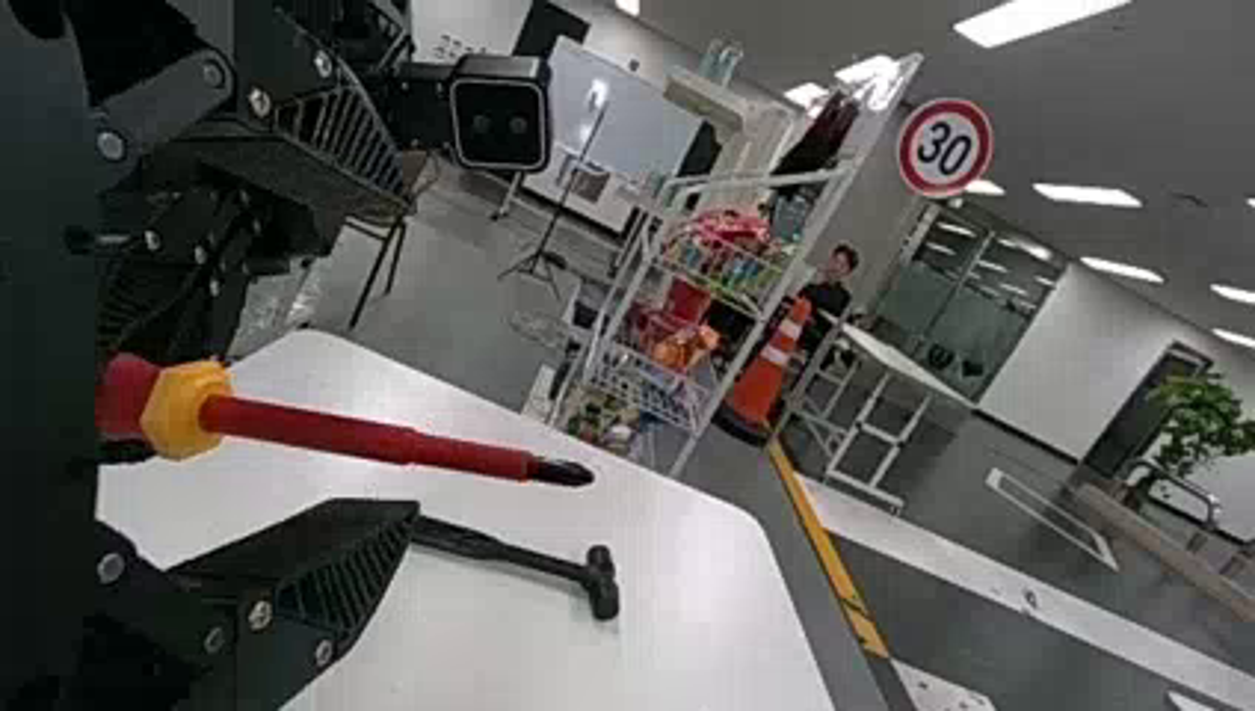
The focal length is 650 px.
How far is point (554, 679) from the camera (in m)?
0.431
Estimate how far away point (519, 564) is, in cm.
50.9
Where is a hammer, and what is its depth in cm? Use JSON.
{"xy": [469, 543], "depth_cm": 49.5}
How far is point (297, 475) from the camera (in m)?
0.496
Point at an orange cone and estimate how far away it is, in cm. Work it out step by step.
Location: (744, 413)
Opposite edges: (736, 437), (805, 299)
Apparent size = √((805 - 736)² + (437 - 299)²) = 154 px
Real size ≈ 82.8 cm
Depth = focal length · real size / apparent size = 650 · 82.8 / 154 = 349.5 cm
